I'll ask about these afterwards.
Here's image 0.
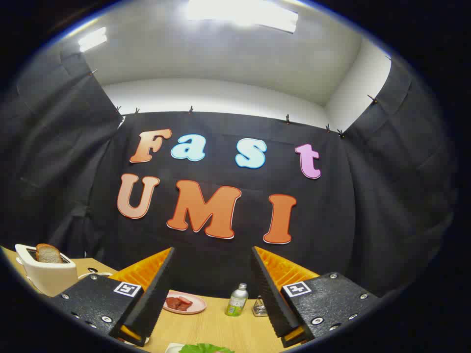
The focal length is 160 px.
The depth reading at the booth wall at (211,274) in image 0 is 0.668m.
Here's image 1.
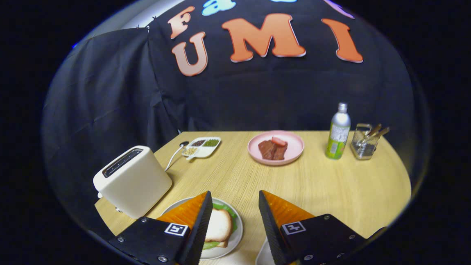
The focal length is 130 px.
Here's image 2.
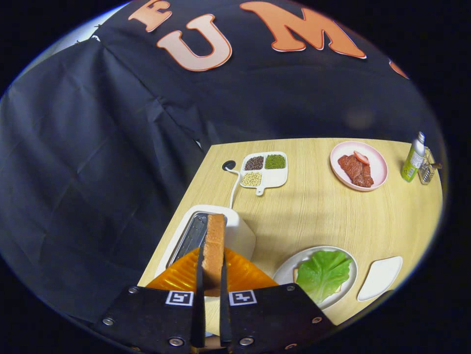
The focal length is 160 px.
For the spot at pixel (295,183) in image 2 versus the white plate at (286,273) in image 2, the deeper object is the spot at pixel (295,183) in image 2.
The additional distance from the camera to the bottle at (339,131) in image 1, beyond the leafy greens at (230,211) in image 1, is 0.037m.
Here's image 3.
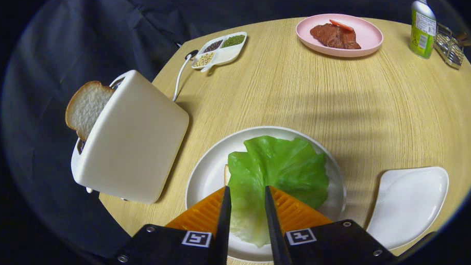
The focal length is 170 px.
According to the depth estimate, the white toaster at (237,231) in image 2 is 0.258m from the camera.
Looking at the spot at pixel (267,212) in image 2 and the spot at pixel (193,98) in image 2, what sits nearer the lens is the spot at pixel (267,212) in image 2.
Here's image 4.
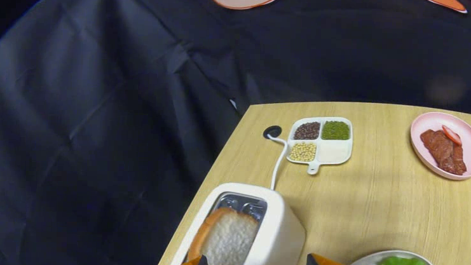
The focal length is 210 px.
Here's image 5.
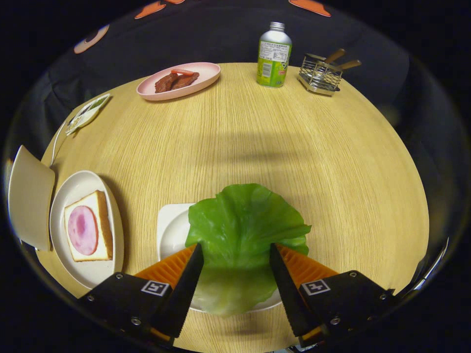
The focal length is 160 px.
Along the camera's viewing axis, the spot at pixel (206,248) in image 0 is 0.742m out.
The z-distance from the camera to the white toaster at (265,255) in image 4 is 0.183m.
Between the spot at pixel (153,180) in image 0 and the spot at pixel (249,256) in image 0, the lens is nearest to the spot at pixel (249,256) in image 0.
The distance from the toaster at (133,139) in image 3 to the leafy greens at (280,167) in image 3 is 0.210m.
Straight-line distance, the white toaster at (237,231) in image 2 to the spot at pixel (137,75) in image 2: 1.014m.
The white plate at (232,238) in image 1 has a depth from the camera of 0.183m.
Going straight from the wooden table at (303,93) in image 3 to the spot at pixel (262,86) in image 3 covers 0.083m.
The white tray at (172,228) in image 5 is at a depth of 0.154m.
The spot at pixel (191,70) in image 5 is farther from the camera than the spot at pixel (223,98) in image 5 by 0.065m.
